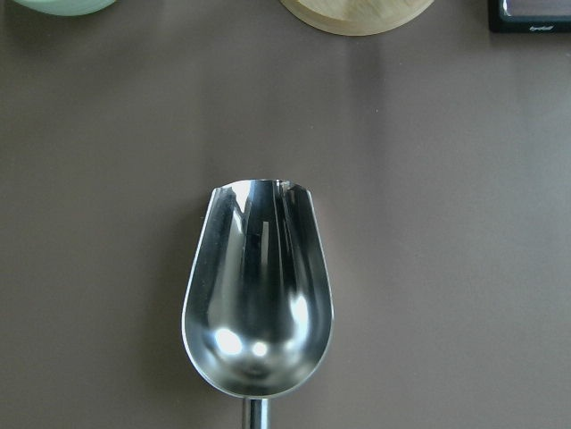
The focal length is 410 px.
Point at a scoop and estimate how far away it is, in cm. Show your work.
Location: (259, 308)
Edges: (184, 304), (331, 304)
Size in the image = 331 - 184 = 147 px
Real size ≈ 9.7 cm
Distance = focal length · real size / size in the image = 410 · 9.7 / 147 = 27.1 cm
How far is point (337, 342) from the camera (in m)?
0.298
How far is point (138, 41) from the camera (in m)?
0.329
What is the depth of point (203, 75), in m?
0.322
